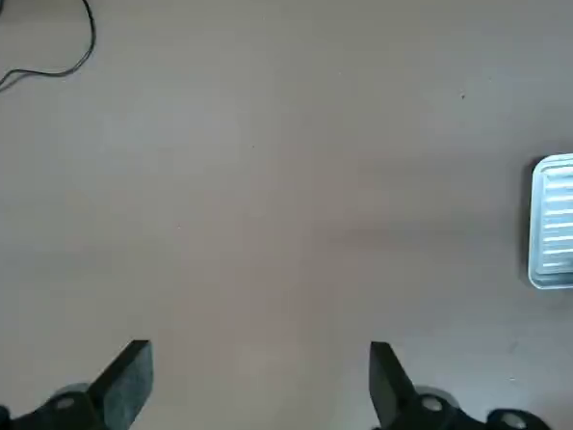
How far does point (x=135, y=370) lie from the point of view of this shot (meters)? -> Roughly 0.122 m from the viewpoint.
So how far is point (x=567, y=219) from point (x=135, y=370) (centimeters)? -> They're about 62.7 cm apart.
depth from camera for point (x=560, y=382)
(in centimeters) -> Approximately 59.4 cm.
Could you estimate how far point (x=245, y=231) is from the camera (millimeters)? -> 570 mm or so.
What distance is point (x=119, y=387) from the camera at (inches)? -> 4.4 in or so.
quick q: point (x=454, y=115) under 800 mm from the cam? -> Yes
